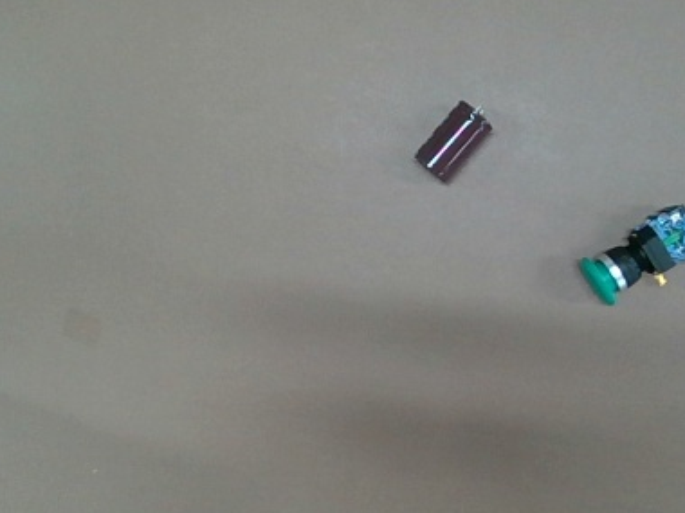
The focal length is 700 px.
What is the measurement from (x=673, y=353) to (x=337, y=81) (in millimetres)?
312

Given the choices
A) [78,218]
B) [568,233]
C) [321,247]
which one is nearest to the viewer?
[568,233]

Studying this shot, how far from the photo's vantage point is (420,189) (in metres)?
0.51

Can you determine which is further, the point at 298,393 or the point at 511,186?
the point at 298,393

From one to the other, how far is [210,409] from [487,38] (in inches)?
13.61

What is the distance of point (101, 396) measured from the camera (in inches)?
22.20

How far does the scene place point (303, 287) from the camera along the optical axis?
527 millimetres

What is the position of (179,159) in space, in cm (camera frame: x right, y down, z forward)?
(-12.1, -7.2, 53.9)

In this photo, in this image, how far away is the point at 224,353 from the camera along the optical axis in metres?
0.54

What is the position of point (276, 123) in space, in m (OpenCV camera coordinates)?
(-0.047, -0.097, 0.523)

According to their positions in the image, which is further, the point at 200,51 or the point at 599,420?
the point at 200,51

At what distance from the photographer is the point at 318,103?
20.34 inches

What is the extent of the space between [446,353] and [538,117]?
0.18m

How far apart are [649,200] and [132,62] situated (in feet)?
1.28

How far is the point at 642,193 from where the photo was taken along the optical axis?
478 millimetres

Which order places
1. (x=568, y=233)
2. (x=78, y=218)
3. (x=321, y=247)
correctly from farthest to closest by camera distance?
(x=78, y=218) > (x=321, y=247) > (x=568, y=233)

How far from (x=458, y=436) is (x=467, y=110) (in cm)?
23.8

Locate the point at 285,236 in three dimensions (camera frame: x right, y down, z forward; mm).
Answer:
(-41, -14, 527)

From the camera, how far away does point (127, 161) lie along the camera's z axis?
547 millimetres

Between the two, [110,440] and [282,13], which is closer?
[282,13]

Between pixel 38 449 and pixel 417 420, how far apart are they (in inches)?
12.12

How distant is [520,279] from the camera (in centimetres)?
49.7

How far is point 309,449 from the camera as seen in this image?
1.756ft
